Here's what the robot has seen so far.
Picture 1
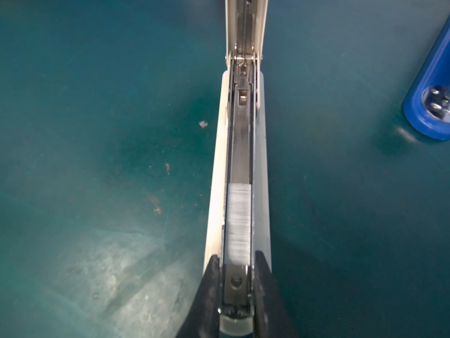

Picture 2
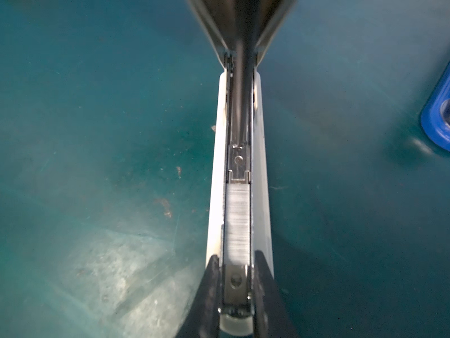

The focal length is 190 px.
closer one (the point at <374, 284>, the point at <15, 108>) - the point at <374, 284>
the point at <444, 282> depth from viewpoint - 99 millimeters
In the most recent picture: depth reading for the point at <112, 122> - 147 millimeters
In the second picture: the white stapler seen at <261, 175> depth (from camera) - 122 millimeters
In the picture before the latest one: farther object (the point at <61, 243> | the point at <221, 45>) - the point at <221, 45>
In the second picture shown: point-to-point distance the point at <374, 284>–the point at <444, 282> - 36 millimeters
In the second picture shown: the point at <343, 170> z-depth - 121 millimeters
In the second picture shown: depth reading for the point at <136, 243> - 119 millimeters
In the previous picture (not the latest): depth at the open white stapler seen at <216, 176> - 125 millimeters
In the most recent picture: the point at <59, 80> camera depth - 165 millimeters
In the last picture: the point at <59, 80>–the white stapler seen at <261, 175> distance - 190 millimeters
